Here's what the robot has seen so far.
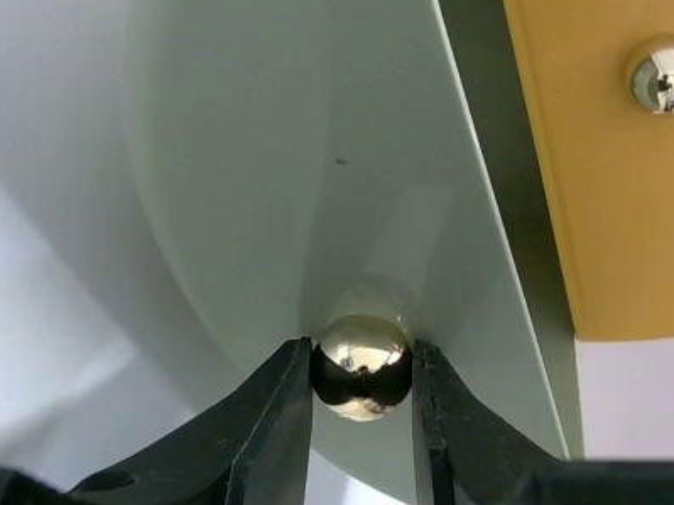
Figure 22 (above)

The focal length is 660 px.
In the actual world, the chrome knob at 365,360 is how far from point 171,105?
~6.1 centimetres
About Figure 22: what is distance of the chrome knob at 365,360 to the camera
~13.3 centimetres
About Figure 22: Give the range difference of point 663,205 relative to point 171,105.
~9.9 centimetres
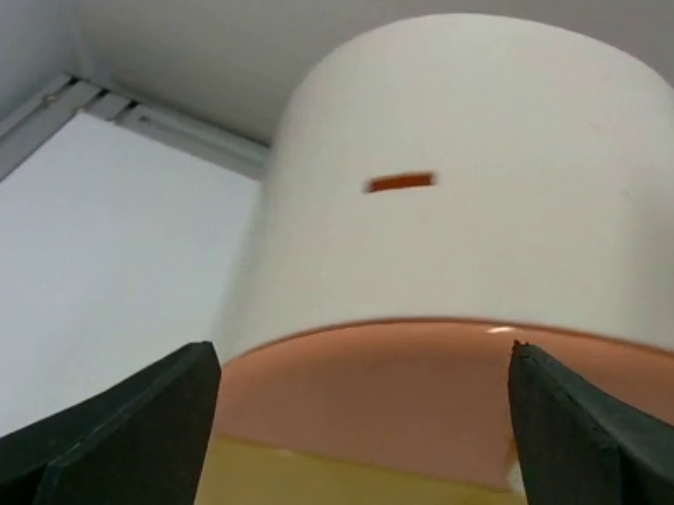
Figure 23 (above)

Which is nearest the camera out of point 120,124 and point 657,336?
point 657,336
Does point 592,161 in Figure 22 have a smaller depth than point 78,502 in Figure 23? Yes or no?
no
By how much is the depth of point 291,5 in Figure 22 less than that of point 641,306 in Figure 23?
7.1 centimetres
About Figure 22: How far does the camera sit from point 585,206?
~23.0 centimetres
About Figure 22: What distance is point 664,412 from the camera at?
~62.1 centimetres
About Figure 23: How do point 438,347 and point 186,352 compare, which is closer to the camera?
point 186,352
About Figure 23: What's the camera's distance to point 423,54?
~25.8 centimetres
